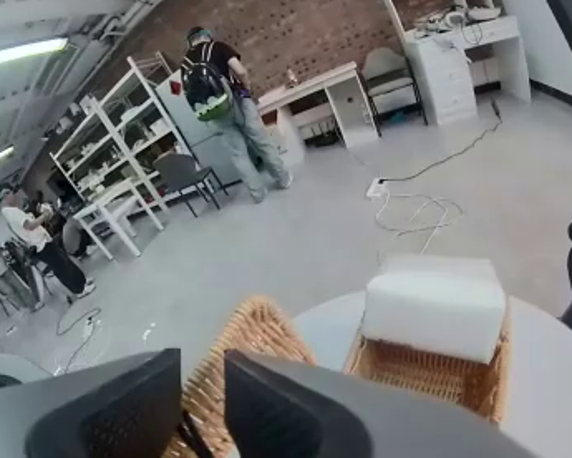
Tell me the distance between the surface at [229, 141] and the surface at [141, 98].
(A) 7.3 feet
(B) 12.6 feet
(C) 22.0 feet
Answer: (A)
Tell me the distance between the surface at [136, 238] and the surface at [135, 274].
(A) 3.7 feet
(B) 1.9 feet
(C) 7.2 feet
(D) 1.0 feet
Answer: (A)
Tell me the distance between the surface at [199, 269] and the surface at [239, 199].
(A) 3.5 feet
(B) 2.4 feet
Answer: (A)
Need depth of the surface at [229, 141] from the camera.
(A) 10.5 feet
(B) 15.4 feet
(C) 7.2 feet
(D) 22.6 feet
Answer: (C)
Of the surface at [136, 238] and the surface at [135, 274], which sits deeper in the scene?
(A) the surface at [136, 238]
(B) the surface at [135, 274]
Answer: (A)
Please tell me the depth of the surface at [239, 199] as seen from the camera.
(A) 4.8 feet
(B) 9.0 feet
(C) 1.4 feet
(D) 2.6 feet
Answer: (B)
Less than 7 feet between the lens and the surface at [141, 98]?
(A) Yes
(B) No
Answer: (B)
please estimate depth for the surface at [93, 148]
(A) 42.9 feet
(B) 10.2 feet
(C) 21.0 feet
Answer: (B)
